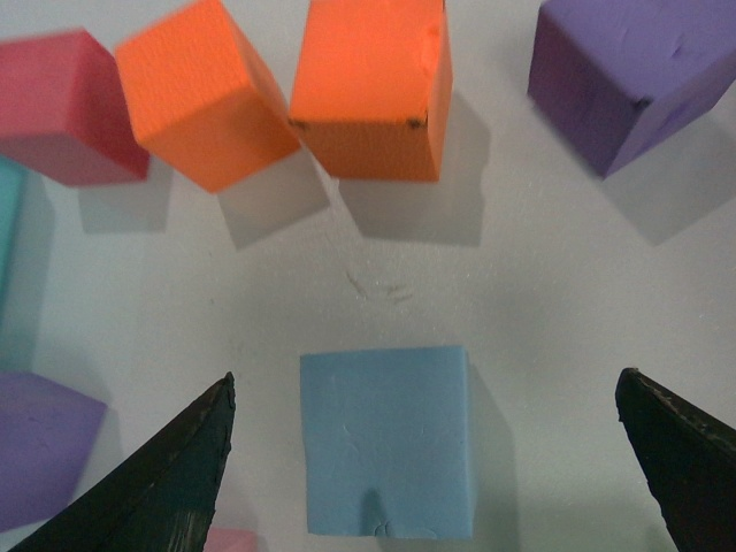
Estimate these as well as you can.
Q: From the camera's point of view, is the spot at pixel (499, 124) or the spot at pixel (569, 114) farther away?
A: the spot at pixel (499, 124)
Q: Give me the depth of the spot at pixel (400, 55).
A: 18.8 cm
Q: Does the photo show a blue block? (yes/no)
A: yes
